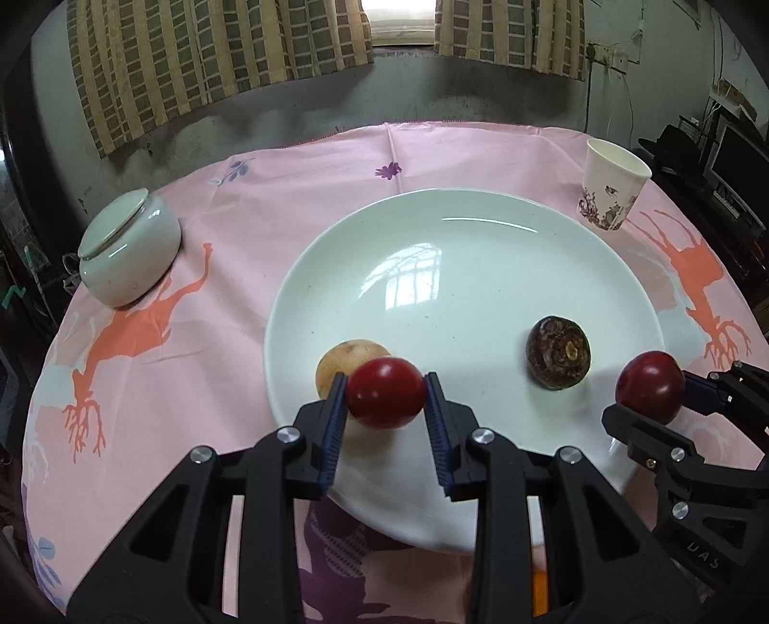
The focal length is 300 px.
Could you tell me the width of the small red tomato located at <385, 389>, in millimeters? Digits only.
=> 30
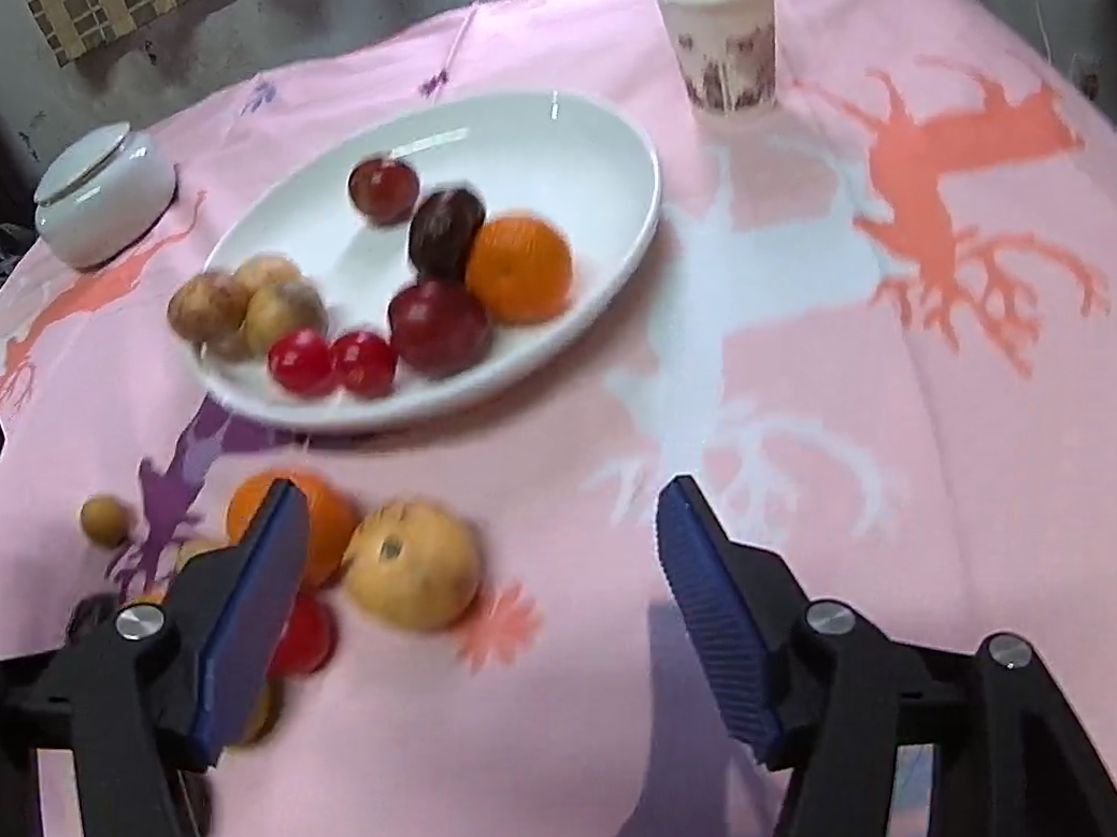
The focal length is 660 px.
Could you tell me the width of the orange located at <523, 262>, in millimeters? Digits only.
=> 43
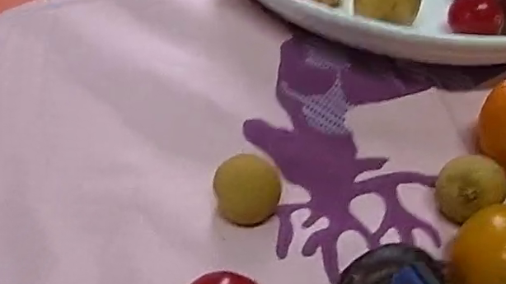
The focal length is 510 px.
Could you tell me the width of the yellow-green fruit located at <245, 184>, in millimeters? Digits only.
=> 25
